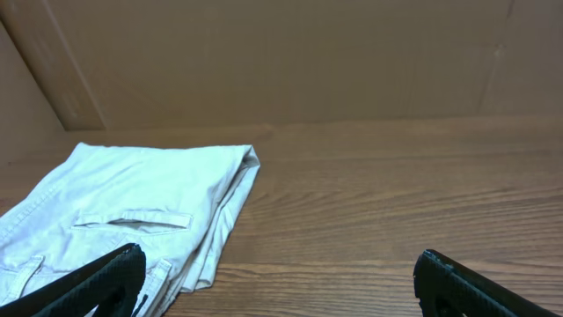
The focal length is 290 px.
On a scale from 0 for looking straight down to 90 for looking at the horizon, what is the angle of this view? 60 deg.
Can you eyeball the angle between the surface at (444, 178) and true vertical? 90 deg.
